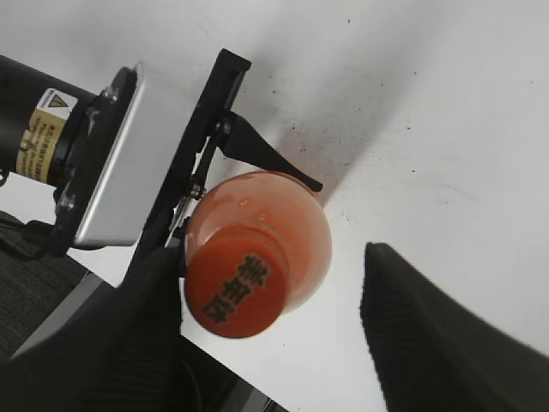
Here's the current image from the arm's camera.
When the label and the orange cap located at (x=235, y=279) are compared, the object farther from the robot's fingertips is the label.
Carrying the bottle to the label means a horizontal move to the left in the frame.
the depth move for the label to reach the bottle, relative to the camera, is closer
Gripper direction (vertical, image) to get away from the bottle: down.
